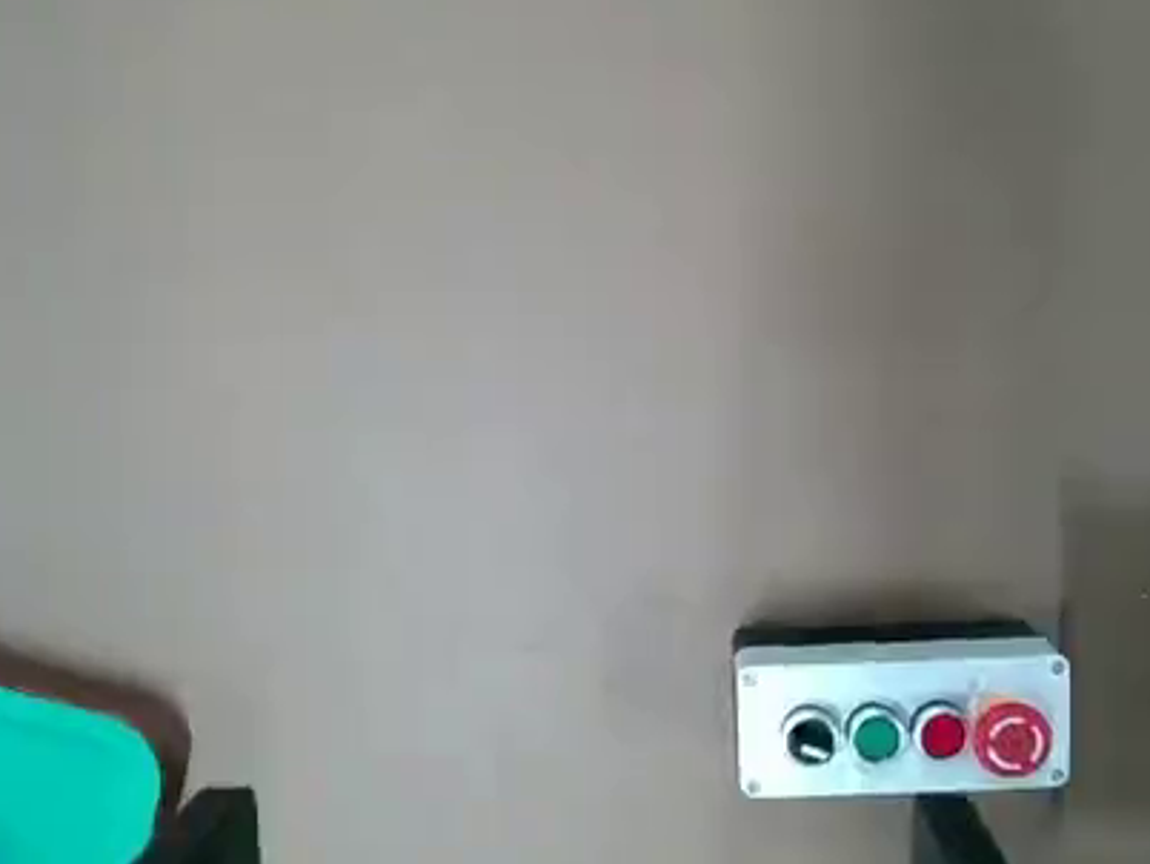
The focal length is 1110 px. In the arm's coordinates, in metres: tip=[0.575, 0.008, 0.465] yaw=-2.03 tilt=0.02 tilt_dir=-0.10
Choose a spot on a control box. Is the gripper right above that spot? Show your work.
Control box: at (948, 708)
Where the gripper would land: (658, 454)
Error right in the image ≈ 0.147 m
Error up in the image ≈ -0.121 m
Image right, in the arm's axes = (cos(yaw), sin(yaw)) = (cos(-2.03), sin(-2.03)) = (-0.443, -0.896)
Image up, in the arm's axes = (-sin(yaw), cos(yaw)) = (0.896, -0.443)
Move = error right · image right + error up · image up = 0.147 · (-0.443, -0.896) + (-0.121) · (0.896, -0.443) = (-0.174, -0.078) m
Target = tip + move = (0.575, 0.008) + (-0.174, -0.078) = (0.401, -0.070) m
Distance to move = √((-0.174)² + (-0.078)²) = 0.191 m
Lined up (within 0.02 m)? 0.191 ≥ 0.02, so no
